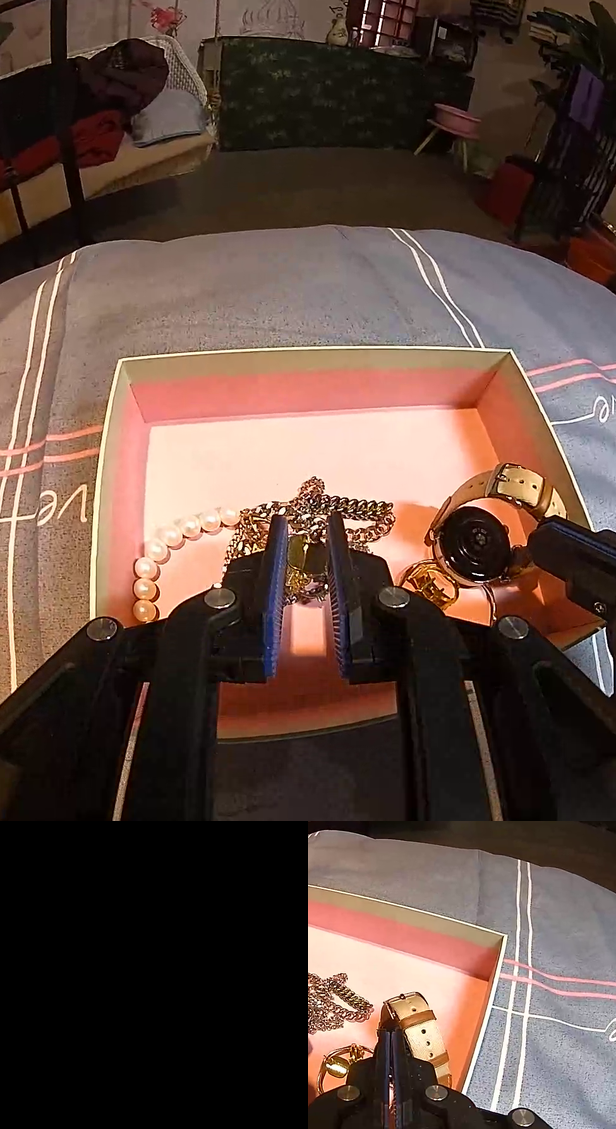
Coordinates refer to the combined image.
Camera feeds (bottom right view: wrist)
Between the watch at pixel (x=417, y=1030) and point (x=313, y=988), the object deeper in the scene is point (x=313, y=988).
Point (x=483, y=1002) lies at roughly 21.1 cm from the camera.
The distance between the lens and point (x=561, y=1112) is 16.6 cm.
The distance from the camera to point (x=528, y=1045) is 19.6 cm.
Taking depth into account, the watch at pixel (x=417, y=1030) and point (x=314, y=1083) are 8.8 cm apart.
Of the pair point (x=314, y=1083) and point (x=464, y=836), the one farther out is point (x=464, y=836).
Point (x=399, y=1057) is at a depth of 9.8 cm.
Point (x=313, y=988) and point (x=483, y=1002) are 13.0 cm apart.
